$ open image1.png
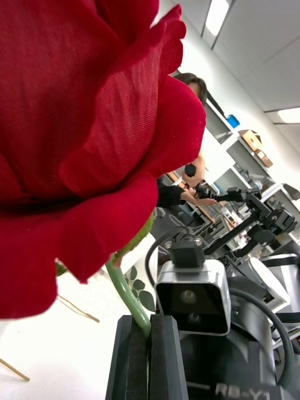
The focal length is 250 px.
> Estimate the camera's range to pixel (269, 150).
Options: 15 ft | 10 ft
15 ft
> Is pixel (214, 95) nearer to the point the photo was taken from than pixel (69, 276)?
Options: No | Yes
No
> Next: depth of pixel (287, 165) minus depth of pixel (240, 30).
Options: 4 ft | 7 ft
4 ft
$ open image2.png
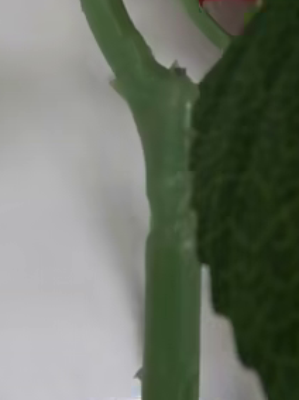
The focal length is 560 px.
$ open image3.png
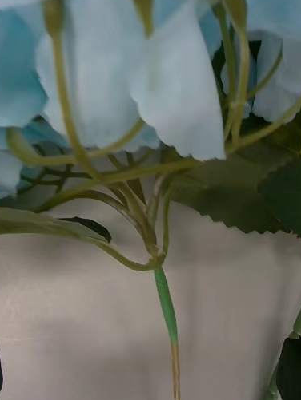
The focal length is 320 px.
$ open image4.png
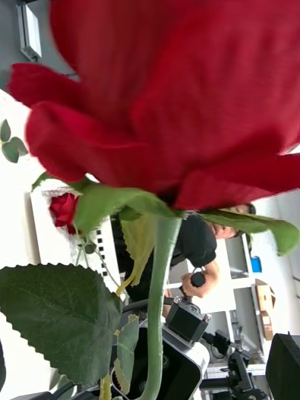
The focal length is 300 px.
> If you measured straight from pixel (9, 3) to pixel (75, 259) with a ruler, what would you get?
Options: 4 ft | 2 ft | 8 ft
8 ft
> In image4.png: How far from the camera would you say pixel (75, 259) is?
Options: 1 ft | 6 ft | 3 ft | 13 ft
3 ft
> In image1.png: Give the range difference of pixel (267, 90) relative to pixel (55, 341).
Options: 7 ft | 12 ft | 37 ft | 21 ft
12 ft
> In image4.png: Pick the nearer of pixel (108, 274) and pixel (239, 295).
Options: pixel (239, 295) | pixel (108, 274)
pixel (108, 274)
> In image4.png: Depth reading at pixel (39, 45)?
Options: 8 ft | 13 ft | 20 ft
8 ft
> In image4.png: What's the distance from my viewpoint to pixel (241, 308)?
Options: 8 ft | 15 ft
15 ft
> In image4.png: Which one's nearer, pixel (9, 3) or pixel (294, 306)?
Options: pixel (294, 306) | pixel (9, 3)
pixel (9, 3)
